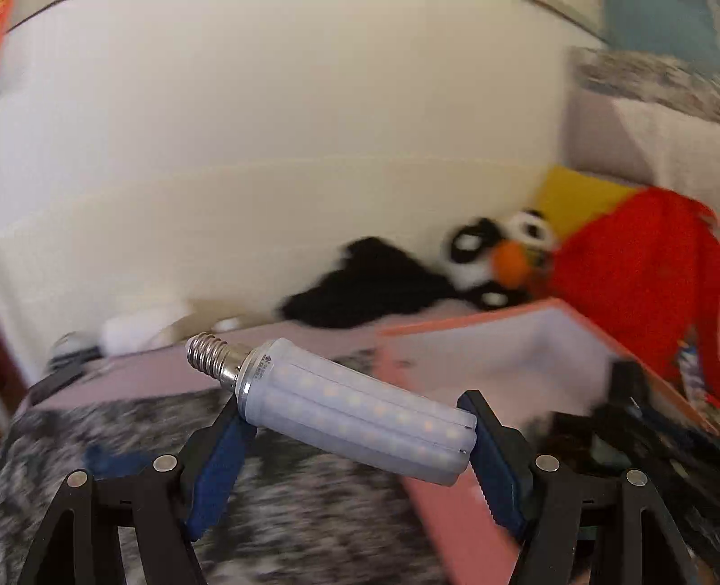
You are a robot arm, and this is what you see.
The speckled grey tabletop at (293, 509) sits 272 millimetres from the camera.
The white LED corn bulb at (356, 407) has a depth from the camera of 90 millimetres.
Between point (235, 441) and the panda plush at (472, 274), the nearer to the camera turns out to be point (235, 441).
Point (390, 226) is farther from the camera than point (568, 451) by 411 millimetres.
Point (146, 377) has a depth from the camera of 445 millimetres.
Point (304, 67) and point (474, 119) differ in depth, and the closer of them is point (304, 67).
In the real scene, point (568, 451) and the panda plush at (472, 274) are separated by 461 millimetres, point to point.
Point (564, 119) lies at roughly 667 millimetres from the camera.
